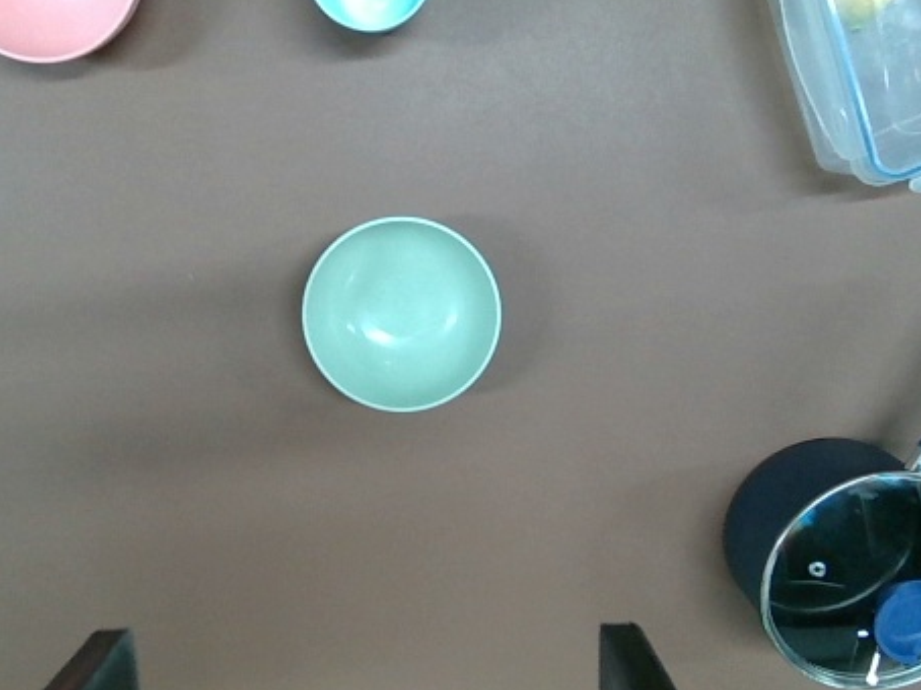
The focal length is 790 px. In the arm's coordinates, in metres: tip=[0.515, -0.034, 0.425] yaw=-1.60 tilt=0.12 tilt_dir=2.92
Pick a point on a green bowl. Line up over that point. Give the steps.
Green bowl: pixel (402, 311)
Spot straight below the gripper: (415, 298)
Offset right in the image ≈ -0.009 m
Offset up in the image ≈ -0.009 m
Image right, in the arm's axes = (cos(yaw), sin(yaw)) = (cos(-1.60), sin(-1.60)) = (-0.029, -1.000)
Image up, in the arm's axes = (-sin(yaw), cos(yaw)) = (1.000, -0.029)
Move = offset right * image right + offset up * image up = -0.009 * (-0.029, -1.000) + (-0.009) * (1.000, -0.029) = (-0.009, 0.009) m
Goal = tip + move = (0.515, -0.034) + (-0.009, 0.009) = (0.506, -0.025) m
Length of the move = sqrt((-0.009)^2 + 0.009^2) = 0.013 m
Lined up already (within 0.02 m)? 0.013 < 0.02, so yes
